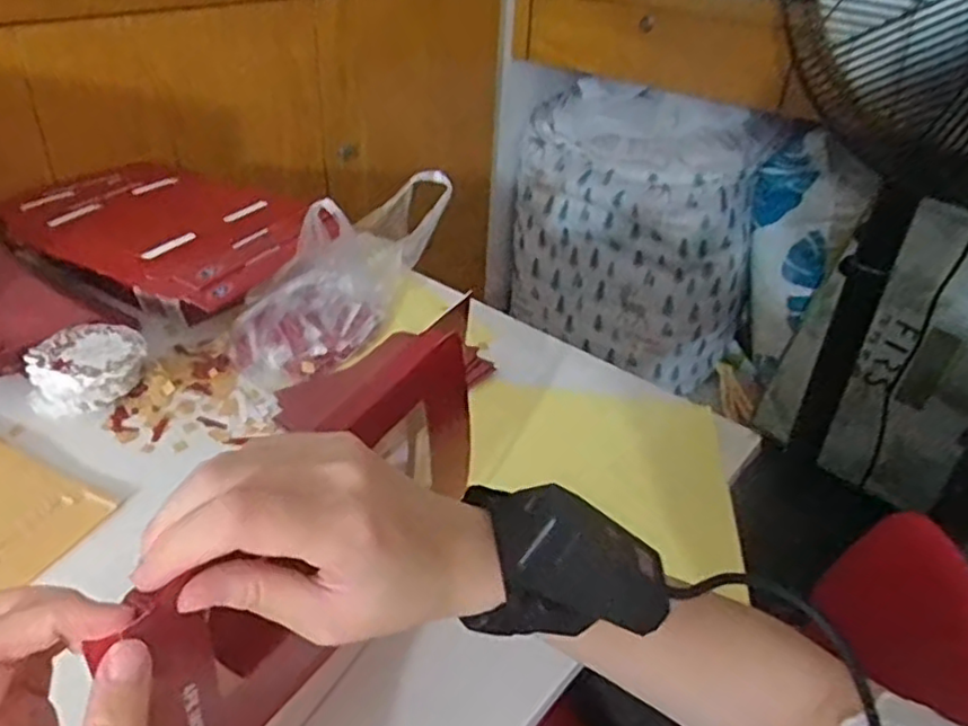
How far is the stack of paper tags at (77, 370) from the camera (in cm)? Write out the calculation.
Endpoints: (22, 357), (147, 357)
Real span ≈ 9.9 cm
Span in pixels = 147 - 22 = 125 px
Focal length ≈ 740 px
Distance = focal length * real span / span in pixels = 740 * 9.9 / 125 = 58.6 cm
